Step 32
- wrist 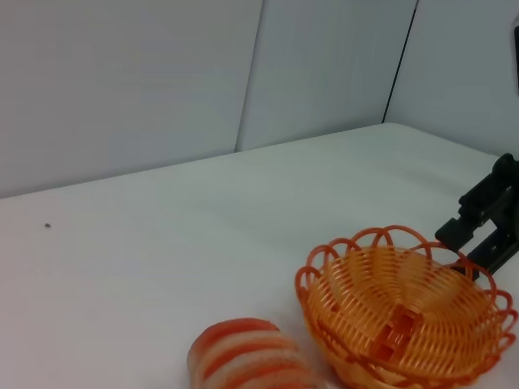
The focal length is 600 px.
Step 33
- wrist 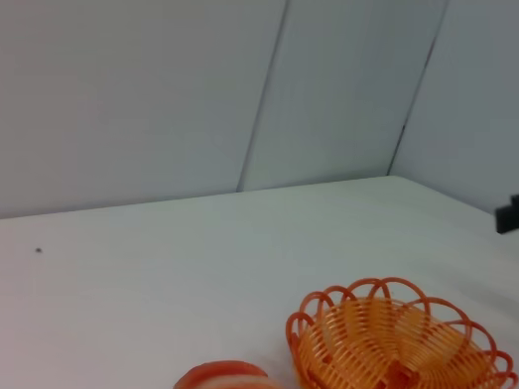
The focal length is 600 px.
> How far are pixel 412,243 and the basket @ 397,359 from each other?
293 mm
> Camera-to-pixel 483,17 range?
865 mm
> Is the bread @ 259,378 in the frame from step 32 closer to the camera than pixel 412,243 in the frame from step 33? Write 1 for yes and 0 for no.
1
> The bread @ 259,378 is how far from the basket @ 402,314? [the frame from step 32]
159 mm
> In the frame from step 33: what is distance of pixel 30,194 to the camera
475 mm
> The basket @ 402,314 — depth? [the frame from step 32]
408 mm
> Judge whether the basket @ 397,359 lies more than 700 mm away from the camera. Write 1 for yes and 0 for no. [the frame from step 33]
0
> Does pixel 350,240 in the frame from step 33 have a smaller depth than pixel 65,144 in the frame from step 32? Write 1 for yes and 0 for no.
0
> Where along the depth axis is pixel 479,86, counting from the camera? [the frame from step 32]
888 mm
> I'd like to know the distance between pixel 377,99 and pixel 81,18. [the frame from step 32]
560 mm
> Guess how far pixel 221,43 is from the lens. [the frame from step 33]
560 mm
